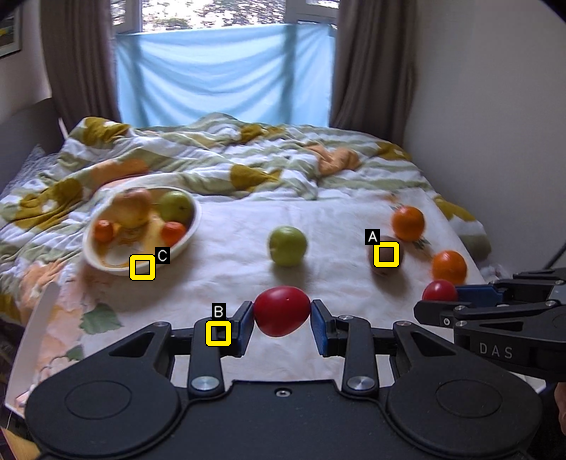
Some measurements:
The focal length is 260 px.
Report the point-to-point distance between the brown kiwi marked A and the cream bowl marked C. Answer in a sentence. In the real scene, the brown kiwi marked A and the cream bowl marked C are separated by 30.8 cm, point to point.
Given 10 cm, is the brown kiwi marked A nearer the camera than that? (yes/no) No
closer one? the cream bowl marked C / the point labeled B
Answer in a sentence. Between the point labeled B and the cream bowl marked C, the nearer to the camera turns out to be the point labeled B.
